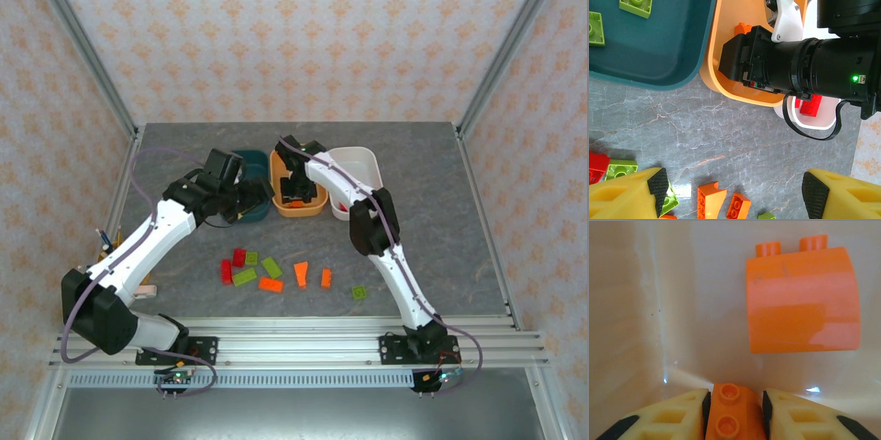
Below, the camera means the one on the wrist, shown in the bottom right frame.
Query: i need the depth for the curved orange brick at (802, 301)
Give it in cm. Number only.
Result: 5.5
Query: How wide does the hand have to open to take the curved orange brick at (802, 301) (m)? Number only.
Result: 0.034
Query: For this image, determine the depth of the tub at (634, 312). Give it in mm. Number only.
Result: 83
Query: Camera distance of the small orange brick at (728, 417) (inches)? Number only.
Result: 2.7
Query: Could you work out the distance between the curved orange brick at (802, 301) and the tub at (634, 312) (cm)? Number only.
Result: 7.4
